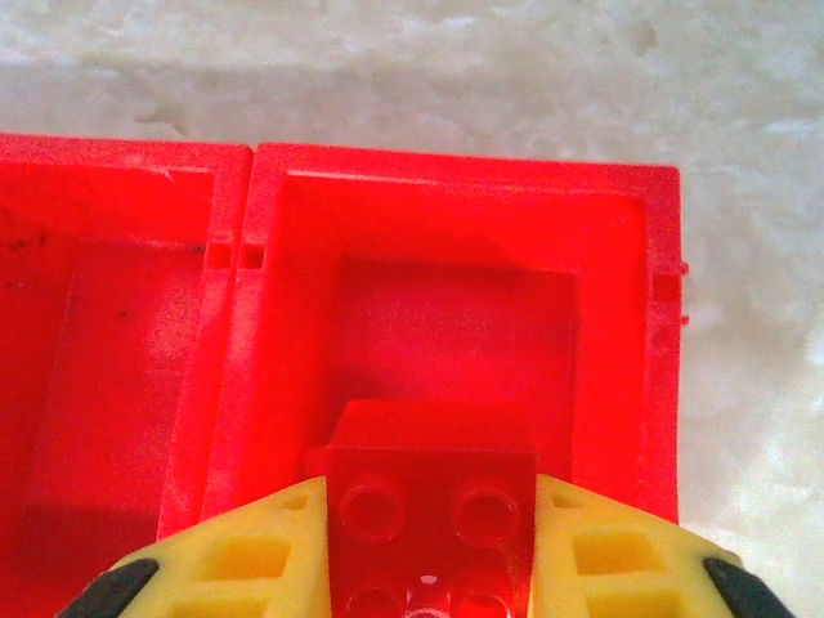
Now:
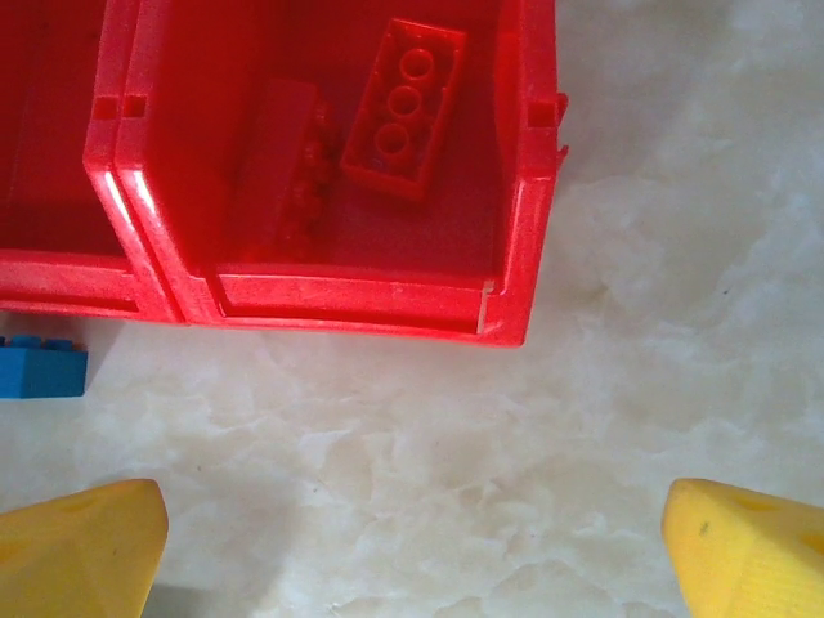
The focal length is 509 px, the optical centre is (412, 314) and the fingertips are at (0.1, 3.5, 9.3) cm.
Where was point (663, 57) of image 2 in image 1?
[738, 390]
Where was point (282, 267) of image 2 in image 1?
out of view
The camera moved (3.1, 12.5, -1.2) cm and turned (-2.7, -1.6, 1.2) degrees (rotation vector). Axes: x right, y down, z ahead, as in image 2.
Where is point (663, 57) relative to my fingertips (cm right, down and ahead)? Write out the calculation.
Same point in image 1: (738, 390)
Lens distortion: small
Corrected for the turn = (738, 390) rotated by (2.7, 1.6, -1.2) degrees = (758, 360)
Parallax in y = 360 - 57 = 303 px
Pixels from centre = 360 - 314 = 46 px
Depth = (focal length * move down - pixels from centre * move ahead) / parallax = (509 * 12.5 - 46 * (-1.2)) / 303 = (6362.5 - (-55.2)) / 303 = 6417.7 / 303 = 21.2 cm
Right of the camera ≈ 10.6 cm
Down from the camera ≈ -10.9 cm
From the fingertips = (right, down, depth) - fingertips = (10.6, -10.9, 21.2) - (0.1, 3.5, 9.3) = (10.5, -14.4, 11.9) cm
Is that point where the fingertips would close? no
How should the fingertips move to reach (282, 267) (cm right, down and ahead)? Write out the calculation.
Same point in image 1: out of view, so can't triangulate
Estimated depth ≈ 16.7 cm
Right of the camera = (x - centre x) * depth / focal length = (282 - 412) * 16.7 / 509 = -4.3 cm
Down from the camera = (y - centre y) * depth / focal length = (267 - 314) * 16.7 / 509 = -1.5 cm
From the fingertips = (right, down, depth) - fingertips = (-4.3, -1.5, 16.7) - (0.1, 3.5, 9.3) = (-4.4, -5.0, 7.4) cm
Is that point where the fingertips would close? no
